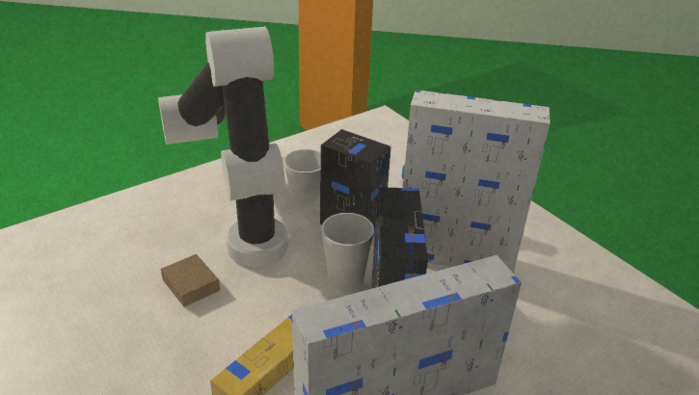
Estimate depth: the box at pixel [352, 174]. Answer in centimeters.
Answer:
108.8
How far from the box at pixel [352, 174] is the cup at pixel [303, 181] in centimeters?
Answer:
14.9
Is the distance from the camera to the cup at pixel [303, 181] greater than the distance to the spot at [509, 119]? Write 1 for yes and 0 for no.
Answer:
1
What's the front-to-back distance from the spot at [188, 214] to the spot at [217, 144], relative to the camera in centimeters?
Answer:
165.6
